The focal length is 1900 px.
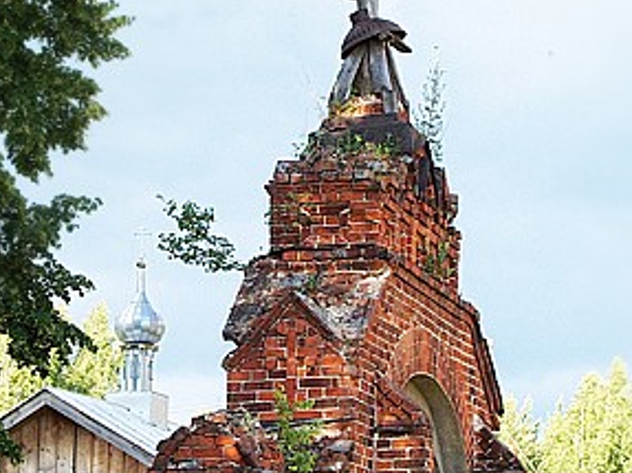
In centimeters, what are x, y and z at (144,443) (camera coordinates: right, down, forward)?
(-181, 218, 2001)

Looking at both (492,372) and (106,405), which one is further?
(106,405)

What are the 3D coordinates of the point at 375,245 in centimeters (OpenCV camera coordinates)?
(38, 6, 1232)

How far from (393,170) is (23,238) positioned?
9.50 feet

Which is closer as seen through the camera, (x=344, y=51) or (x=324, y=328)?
(x=324, y=328)

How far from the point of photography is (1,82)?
14.0 metres

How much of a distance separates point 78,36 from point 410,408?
13.8ft

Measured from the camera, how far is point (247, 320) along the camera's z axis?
39.7 ft

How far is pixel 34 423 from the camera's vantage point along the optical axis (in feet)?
69.1

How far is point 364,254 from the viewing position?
12295 mm

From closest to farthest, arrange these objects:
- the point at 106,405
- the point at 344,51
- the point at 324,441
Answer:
the point at 324,441, the point at 344,51, the point at 106,405

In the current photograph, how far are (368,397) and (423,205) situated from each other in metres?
1.85

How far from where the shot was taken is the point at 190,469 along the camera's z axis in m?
10.8

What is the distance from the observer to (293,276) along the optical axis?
12.4 meters

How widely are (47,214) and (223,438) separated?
3.70m

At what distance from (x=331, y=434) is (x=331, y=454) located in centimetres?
22

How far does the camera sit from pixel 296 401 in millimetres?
11878

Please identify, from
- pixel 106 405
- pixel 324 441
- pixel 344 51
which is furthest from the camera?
pixel 106 405

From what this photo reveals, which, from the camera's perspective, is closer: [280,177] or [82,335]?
[280,177]

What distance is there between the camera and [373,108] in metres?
13.5

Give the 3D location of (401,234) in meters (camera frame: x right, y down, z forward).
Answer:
(0.58, -0.02, 12.87)

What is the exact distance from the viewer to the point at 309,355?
11.9m

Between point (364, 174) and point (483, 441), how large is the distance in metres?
2.83
